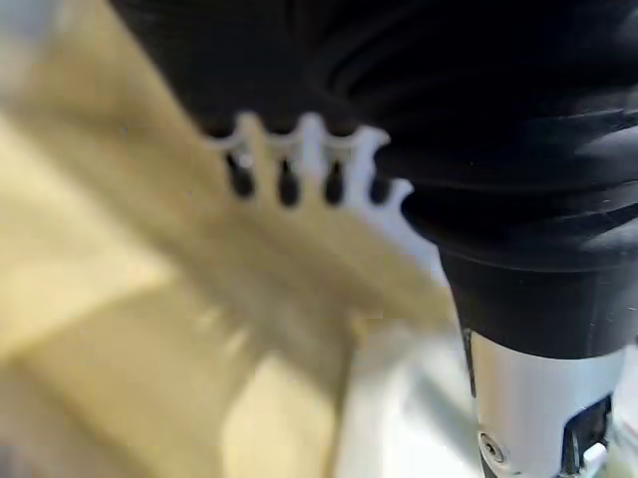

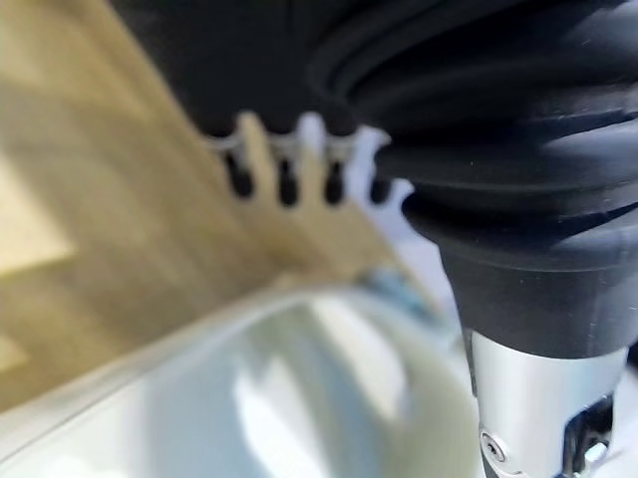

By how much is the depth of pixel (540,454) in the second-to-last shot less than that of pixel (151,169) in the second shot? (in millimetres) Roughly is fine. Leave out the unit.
110
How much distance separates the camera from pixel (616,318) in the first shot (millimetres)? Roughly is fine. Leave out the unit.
68
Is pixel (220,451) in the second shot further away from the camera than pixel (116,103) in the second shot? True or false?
False
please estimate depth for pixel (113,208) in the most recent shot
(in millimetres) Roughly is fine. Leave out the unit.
181
